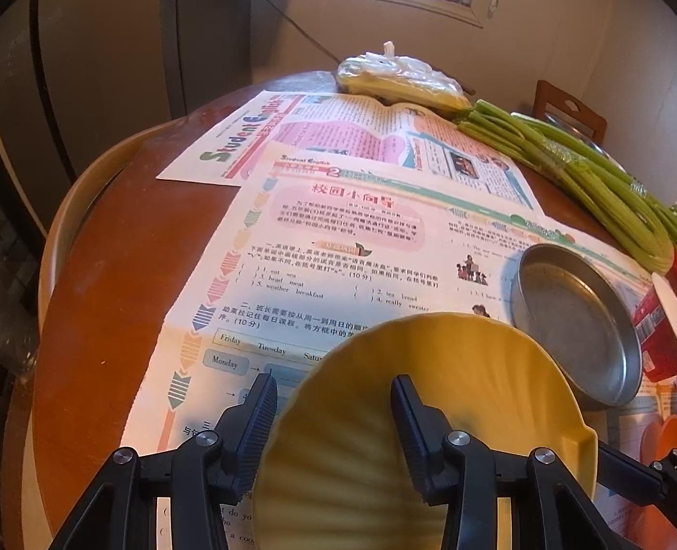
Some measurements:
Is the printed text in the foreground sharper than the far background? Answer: Yes, the larger print on the nearer newspaper is readable, while the far background is softer and dimmer.
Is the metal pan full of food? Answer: No, the metal pan is empty.
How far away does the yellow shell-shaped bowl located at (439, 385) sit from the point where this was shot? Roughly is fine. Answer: around 0.12 meters
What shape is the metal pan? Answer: Round and shallow
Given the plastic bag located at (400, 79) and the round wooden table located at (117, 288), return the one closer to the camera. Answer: the round wooden table
